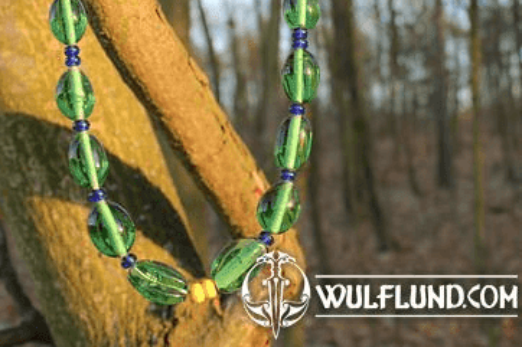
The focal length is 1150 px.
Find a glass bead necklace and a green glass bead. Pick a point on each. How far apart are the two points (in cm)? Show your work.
Glass bead necklace: at (97, 164), depth ~ 35.1 cm
Green glass bead: at (159, 282), depth ~ 35.8 cm
Offset across the image ~ 4.2 cm
Depth offset = 35.8 - 35.1 = 0.7 cm
Total distance = sqrt(offset across the image**2 + depth offset**2) = sqrt(4.2**2 + 0.7**2) = 4.3 cm
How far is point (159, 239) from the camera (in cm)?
42.1
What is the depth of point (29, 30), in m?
0.437
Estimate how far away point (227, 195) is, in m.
0.413
